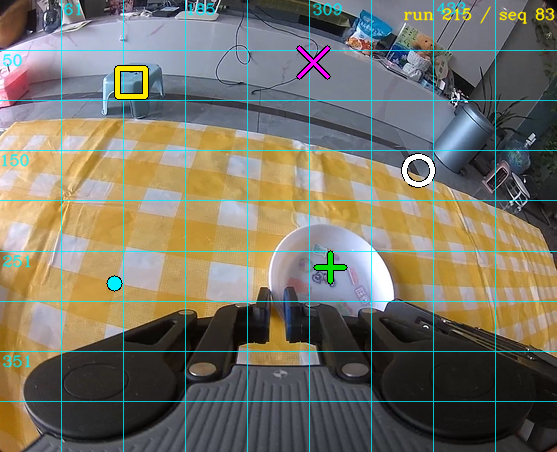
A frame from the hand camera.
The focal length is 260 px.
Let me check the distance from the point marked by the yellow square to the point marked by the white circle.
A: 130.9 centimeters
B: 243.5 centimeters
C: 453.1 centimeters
A
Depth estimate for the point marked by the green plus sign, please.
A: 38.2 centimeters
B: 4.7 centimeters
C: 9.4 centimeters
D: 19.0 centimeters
D
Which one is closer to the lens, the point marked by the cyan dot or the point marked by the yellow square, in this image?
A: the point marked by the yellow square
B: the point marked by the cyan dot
B
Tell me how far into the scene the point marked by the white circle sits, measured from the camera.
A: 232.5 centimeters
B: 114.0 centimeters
B
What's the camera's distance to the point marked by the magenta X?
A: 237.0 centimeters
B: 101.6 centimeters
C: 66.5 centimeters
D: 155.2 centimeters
B
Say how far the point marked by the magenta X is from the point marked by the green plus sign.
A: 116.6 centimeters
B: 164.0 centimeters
A
